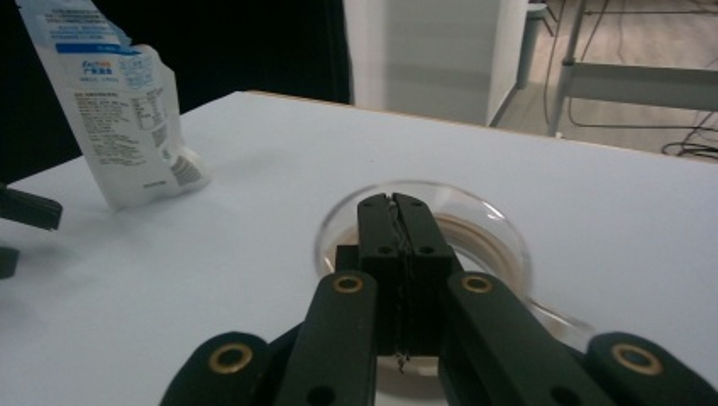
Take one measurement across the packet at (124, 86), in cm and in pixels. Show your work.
True span ≈ 9.0 cm
Opposite edges: (64, 113), (166, 68)
Apparent span = √((166 − 64)² + (113 − 68)²) = 111 px
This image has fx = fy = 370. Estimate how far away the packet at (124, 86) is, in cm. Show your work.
Distance = focal length × true span ÷ apparent span = 370 × 9.0 ÷ 111 = 30.0 cm
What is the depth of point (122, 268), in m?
0.291
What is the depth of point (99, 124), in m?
0.310
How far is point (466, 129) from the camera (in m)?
0.456
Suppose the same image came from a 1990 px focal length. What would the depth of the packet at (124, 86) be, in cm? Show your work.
Distance = focal length × true span ÷ apparent span = 1990 × 9.0 ÷ 111 = 161.4 cm
